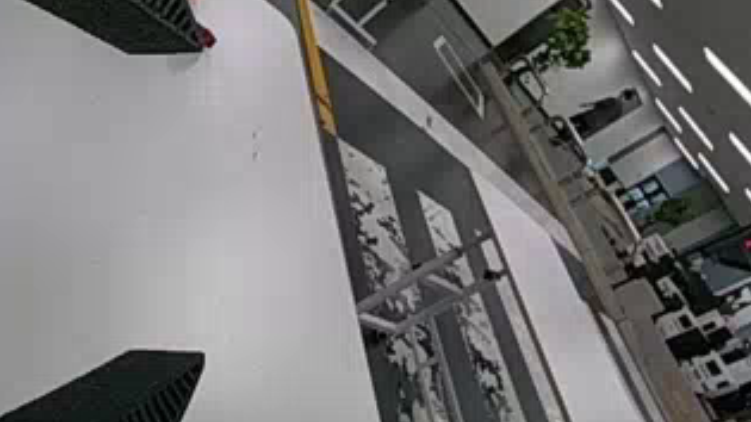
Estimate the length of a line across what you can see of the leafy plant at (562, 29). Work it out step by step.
Physical span ≈ 81.0 cm
Endpoints: (562, 8), (562, 65)
Span in the image = 65 - 8 = 57 px
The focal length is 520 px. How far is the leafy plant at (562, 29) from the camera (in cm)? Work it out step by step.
Distance from the camera = focal length * physical span / span in the image = 520 * 81.0 / 57 = 738.9 cm
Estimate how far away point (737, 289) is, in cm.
859.3
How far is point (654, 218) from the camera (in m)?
8.244
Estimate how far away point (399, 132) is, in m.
3.472
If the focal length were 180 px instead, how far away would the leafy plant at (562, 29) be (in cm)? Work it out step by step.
Distance from the camera = focal length * physical span / span in the image = 180 * 81.0 / 57 = 255.8 cm
